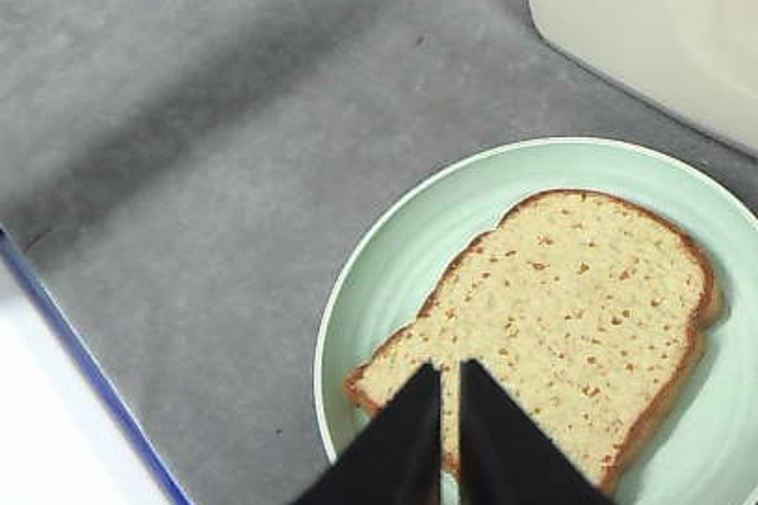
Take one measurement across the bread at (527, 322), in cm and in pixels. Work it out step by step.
Actual span ≈ 11.2 cm
Endpoints: (450, 268), (662, 418)
Span in pixels = √((662 − 450)² + (418 − 268)²) = 260 px
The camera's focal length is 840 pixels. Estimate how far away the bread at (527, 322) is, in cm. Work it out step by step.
Distance from the camera = focal length × actual span / span in pixels = 840 × 11.2 / 260 = 36.2 cm
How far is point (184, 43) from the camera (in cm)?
55.4
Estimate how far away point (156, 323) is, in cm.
42.9
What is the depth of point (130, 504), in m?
0.374
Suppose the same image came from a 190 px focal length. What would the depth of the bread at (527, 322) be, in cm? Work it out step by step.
Distance from the camera = focal length × actual span / span in pixels = 190 × 11.2 / 260 = 8.2 cm
